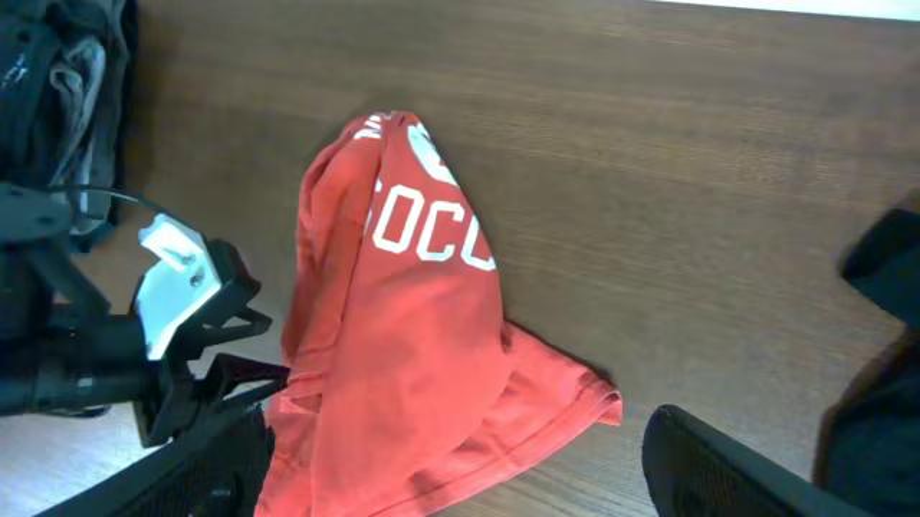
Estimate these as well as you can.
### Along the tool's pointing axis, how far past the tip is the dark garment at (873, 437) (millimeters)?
It's 160 millimeters.

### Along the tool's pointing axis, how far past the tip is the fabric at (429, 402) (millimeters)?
It's 210 millimeters.

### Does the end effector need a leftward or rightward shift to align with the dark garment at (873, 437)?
Easy: right.

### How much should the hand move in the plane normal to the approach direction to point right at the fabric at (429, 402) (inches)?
It's 0.9 inches left and 7.2 inches down.

